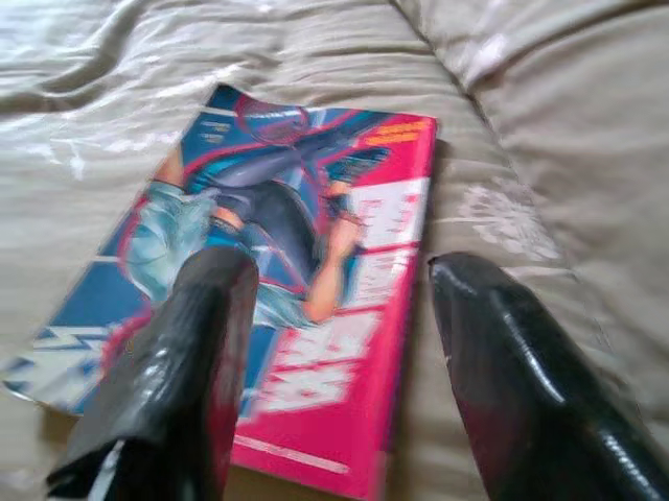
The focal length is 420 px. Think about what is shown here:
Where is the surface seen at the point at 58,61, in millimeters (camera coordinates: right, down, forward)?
(-233, -159, 360)

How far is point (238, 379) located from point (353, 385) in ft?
0.32

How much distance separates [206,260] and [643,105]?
0.555 ft

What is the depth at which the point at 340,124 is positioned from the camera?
268mm

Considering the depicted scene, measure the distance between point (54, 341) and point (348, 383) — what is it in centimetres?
12.8

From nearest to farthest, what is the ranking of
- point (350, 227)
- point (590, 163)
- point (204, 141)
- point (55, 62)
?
point (590, 163), point (350, 227), point (204, 141), point (55, 62)

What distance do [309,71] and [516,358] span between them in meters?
0.32

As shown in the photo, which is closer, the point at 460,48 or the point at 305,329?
the point at 305,329

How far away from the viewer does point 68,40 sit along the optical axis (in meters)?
0.38

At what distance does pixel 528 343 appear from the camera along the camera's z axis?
0.209 ft

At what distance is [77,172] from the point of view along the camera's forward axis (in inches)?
10.71

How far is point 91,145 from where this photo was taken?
290 mm

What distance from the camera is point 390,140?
25.4cm

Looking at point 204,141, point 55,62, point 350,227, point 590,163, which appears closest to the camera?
point 590,163

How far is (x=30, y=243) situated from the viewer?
236 millimetres

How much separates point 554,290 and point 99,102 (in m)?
0.34

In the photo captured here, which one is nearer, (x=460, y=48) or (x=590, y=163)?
(x=590, y=163)

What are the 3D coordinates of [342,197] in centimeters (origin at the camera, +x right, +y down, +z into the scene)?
(0.7, -2.6, 22.9)

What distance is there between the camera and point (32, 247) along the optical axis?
233 mm

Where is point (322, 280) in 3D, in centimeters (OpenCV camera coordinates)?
(-0.3, 1.6, 19.8)

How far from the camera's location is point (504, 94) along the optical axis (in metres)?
0.23

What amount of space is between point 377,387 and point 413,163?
0.427 feet

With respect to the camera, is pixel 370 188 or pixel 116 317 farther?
pixel 370 188
